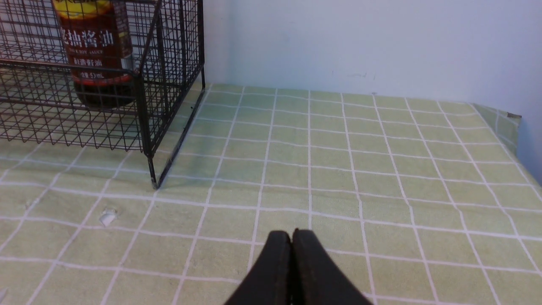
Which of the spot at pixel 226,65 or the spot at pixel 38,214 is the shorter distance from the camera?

spot at pixel 38,214

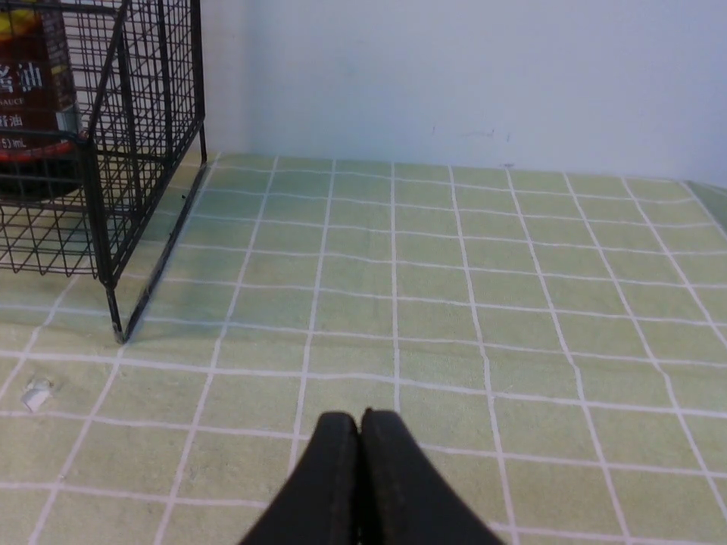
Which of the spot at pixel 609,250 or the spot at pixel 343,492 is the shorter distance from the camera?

spot at pixel 343,492

